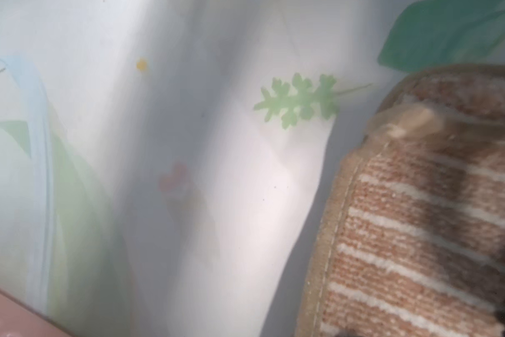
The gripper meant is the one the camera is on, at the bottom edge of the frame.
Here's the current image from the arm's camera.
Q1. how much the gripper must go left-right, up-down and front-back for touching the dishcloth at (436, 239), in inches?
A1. 2.3 in to the right, 1.0 in up, 0.5 in forward

